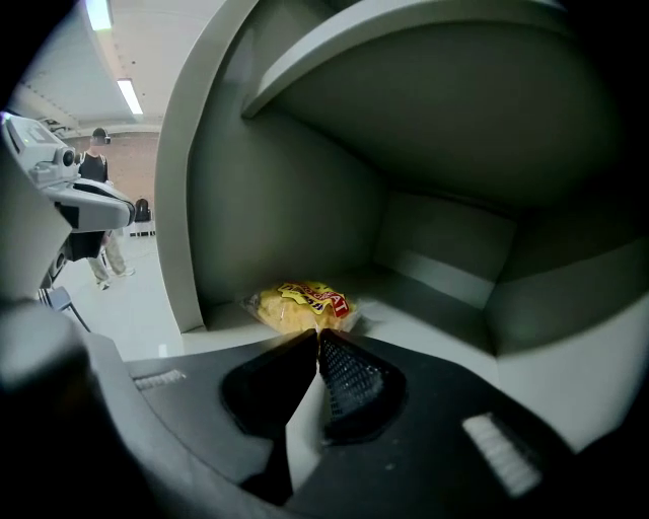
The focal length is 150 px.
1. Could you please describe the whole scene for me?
A gripper with two dark fingers is reaching toward a packaged yellow item with a red and yellow label, which sits inside a pale grey compartment or shelf. To the left, beyond the compartment, there is a bright room with ceiling lights, white robotic-looking equipment and a person standing in the background.
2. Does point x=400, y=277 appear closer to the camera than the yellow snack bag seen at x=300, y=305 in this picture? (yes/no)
no
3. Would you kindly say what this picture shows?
It shows a dark two-fingered gripper in front of a yellow packaged item inside a pale grey compartment, with a bright room visible to the left.
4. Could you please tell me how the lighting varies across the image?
The room on the left is brightly lit, while the inside of the compartment is dimmer and the image corners are black.
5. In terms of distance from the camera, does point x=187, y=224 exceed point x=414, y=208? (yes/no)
no
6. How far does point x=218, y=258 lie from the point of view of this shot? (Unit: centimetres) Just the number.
13.4
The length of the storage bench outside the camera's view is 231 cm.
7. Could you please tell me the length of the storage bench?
231 cm
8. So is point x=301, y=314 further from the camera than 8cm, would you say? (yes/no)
yes
